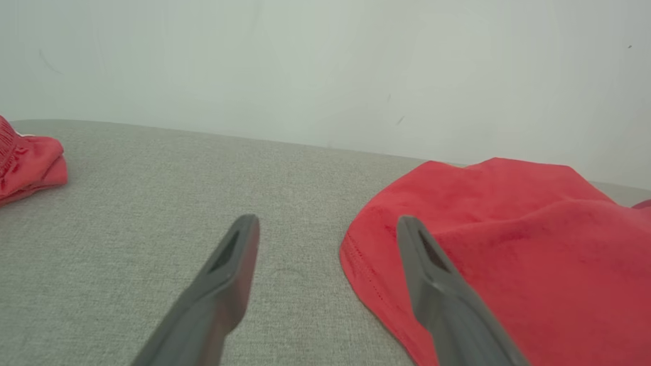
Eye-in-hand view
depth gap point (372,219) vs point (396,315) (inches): 2.5
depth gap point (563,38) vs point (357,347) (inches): 17.1
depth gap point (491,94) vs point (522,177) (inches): 12.3
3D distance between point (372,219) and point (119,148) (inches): 10.8
